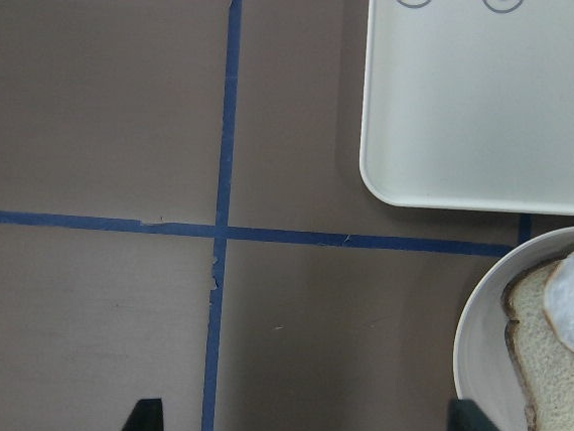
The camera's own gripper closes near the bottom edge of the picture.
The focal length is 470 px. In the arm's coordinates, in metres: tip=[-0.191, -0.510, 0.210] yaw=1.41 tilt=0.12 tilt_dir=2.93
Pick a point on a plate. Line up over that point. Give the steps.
Plate: pixel (482, 368)
Spot straight below the gripper: (282, 316)
Offset right in the picture ≈ 0.158 m
Offset up in the picture ≈ -0.043 m
Picture right, in the arm's axes = (cos(yaw), sin(yaw)) = (cos(1.41), sin(1.41)) = (0.160, 0.987)
Picture up, in the arm's axes = (-sin(yaw), cos(yaw)) = (-0.987, 0.160)
Move = offset right * picture right + offset up * picture up = 0.158 * (0.160, 0.987) + (-0.043) * (-0.987, 0.160) = (0.068, 0.149) m
Goal = tip + move = (-0.191, -0.510) + (0.068, 0.149) = (-0.123, -0.361) m
Distance to move = sqrt(0.068^2 + 0.149^2) = 0.164 m
Lined up already (within 0.02 m)? 0.164 >= 0.02, so no
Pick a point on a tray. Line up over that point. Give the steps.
Tray: pixel (474, 118)
Spot straight below the gripper: (282, 316)
Offset right in the picture ≈ 0.153 m
Offset up in the picture ≈ 0.154 m
Picture right, in the arm's axes = (cos(yaw), sin(yaw)) = (cos(1.41), sin(1.41)) = (0.160, 0.987)
Picture up, in the arm's axes = (-sin(yaw), cos(yaw)) = (-0.987, 0.160)
Move = offset right * picture right + offset up * picture up = 0.153 * (0.160, 0.987) + 0.154 * (-0.987, 0.160) = (-0.128, 0.176) m
Goal = tip + move = (-0.191, -0.510) + (-0.128, 0.176) = (-0.319, -0.334) m
Distance to move = sqrt((-0.128)^2 + 0.176^2) = 0.218 m
Lined up already (within 0.02 m)? 0.218 >= 0.02, so no
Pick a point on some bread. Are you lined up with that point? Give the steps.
Bread: pixel (550, 372)
Spot straight below the gripper: (282, 316)
Offset right in the picture ≈ 0.203 m
Offset up in the picture ≈ -0.043 m
Picture right, in the arm's axes = (cos(yaw), sin(yaw)) = (cos(1.41), sin(1.41)) = (0.160, 0.987)
Picture up, in the arm's axes = (-sin(yaw), cos(yaw)) = (-0.987, 0.160)
Move = offset right * picture right + offset up * picture up = 0.203 * (0.160, 0.987) + (-0.043) * (-0.987, 0.160) = (0.075, 0.193) m
Goal = tip + move = (-0.191, -0.510) + (0.075, 0.193) = (-0.116, -0.317) m
Distance to move = sqrt(0.075^2 + 0.193^2) = 0.207 m
Lined up (within 0.02 m)? 0.207 >= 0.02, so no
